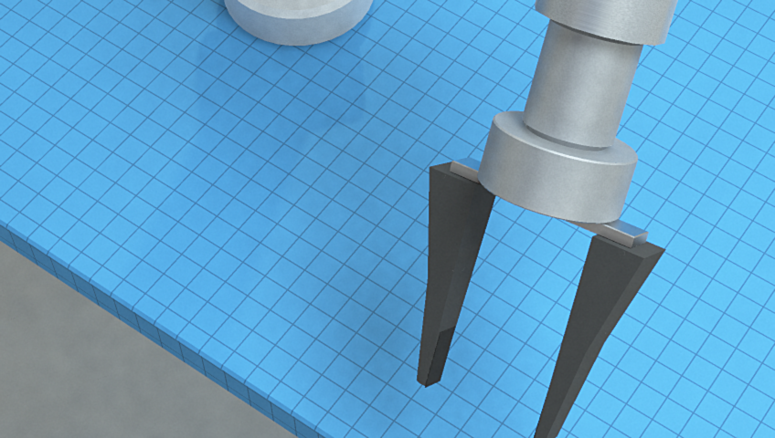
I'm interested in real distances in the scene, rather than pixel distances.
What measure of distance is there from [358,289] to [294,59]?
183 millimetres

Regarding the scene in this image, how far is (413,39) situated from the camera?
101.2 cm

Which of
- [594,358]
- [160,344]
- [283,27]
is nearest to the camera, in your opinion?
[594,358]

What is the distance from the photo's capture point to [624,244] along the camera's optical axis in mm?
681

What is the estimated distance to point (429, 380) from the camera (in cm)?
75.2

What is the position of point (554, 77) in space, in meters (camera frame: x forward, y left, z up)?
(0.673, -0.074, 0.063)

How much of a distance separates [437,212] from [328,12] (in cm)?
29.5

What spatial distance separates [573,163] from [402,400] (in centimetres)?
24.7

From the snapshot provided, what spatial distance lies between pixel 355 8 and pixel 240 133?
11.6 cm

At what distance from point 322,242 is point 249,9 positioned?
172 millimetres

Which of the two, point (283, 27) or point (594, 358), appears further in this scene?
point (283, 27)

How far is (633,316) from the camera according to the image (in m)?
0.893

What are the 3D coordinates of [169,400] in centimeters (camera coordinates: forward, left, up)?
(189.6, 27.3, -22.7)

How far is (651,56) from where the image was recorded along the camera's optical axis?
1002 mm

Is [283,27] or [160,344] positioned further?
[283,27]

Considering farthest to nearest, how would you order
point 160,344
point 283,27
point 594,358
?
point 283,27
point 160,344
point 594,358

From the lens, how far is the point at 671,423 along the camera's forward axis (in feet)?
2.803

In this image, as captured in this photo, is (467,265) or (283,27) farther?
(283,27)

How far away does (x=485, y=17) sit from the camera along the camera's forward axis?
1022 mm

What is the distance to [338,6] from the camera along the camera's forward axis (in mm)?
986

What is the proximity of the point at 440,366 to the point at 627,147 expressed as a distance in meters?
0.146

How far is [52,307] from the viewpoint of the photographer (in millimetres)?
1972

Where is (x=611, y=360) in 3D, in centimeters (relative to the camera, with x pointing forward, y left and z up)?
(87.7, -13.0, -8.2)
